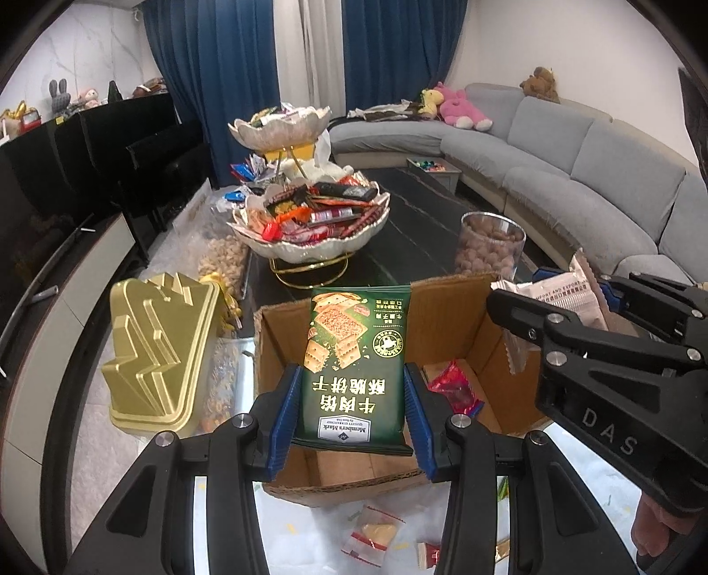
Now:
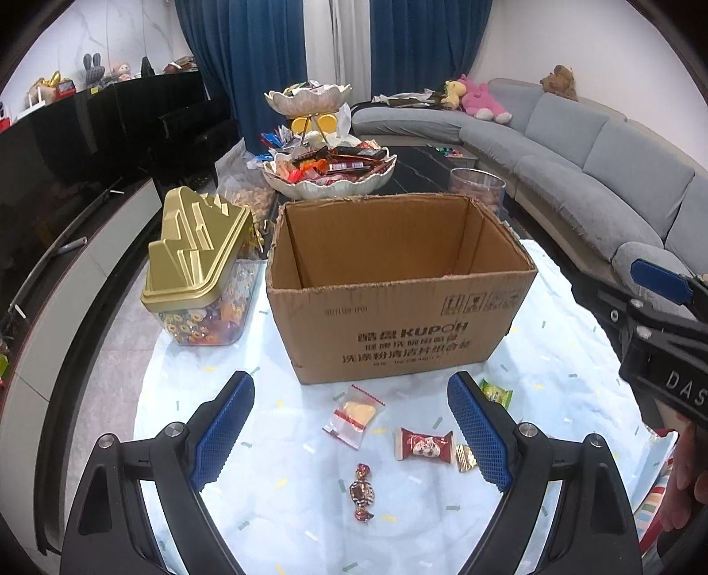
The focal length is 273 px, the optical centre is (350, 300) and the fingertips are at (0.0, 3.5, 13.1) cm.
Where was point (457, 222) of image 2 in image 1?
[478, 306]
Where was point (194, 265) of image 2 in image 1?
[160, 391]
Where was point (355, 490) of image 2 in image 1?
out of view
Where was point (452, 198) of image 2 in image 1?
[475, 279]
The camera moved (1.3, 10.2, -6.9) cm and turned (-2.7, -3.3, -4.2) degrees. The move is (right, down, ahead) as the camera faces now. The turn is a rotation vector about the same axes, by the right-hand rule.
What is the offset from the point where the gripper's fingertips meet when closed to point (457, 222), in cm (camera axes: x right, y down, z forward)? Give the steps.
In image 1: (478, 306)
Lens distortion: too large to triangulate
Depth by eye ≈ 32.0 cm
Right of the camera ≈ 13.6 cm
Down from the camera ≈ -10.0 cm
From the fingertips = (right, down, depth) − fingertips = (13.6, -10.0, 32.0) − (0.0, 3.5, 13.1) = (13.6, -13.5, 18.9) cm
Between the fingers? no
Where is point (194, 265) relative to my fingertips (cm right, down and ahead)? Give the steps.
In image 1: (160, 391)
Lens distortion: too large to triangulate
Depth by eye ≈ 27.6 cm
Right of the camera ≈ -18.0 cm
Down from the camera ≈ -4.1 cm
From the fingertips = (right, down, depth) − fingertips = (-18.0, -4.1, 27.6) − (0.0, 3.5, 13.1) = (-18.0, -7.6, 14.5) cm
Between the fingers? no
